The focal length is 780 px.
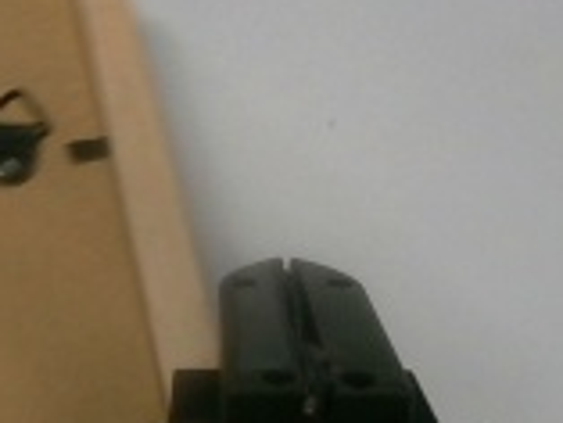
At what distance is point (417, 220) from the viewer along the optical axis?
0.170 m

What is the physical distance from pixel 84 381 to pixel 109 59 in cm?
6.1

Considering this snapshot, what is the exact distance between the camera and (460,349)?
15.3cm

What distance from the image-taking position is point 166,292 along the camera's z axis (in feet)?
0.388

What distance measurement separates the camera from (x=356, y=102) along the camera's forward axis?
7.35 inches

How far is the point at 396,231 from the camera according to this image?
167 mm

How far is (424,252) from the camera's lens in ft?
0.541

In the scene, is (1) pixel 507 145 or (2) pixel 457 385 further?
(1) pixel 507 145

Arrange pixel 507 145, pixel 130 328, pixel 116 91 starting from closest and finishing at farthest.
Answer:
pixel 130 328 → pixel 116 91 → pixel 507 145

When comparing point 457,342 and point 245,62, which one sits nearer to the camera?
point 457,342

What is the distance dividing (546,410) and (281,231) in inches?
2.42

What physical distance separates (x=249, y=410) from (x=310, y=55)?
5.14 inches

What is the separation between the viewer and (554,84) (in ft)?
0.659

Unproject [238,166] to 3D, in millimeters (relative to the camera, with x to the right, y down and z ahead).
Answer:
(-10, -9, 170)

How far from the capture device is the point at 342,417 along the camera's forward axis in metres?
0.075

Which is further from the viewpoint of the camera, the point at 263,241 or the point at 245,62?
the point at 245,62

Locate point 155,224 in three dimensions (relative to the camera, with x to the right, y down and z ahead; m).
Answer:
(-0.020, 0.002, 0.126)

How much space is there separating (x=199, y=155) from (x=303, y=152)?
0.023 metres

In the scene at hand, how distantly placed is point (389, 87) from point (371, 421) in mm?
127

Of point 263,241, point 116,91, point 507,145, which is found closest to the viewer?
point 116,91

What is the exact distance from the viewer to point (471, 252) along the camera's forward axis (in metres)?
0.167

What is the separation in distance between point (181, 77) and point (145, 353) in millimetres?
85

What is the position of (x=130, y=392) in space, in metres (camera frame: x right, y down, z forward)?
(-0.022, 0.026, 0.108)
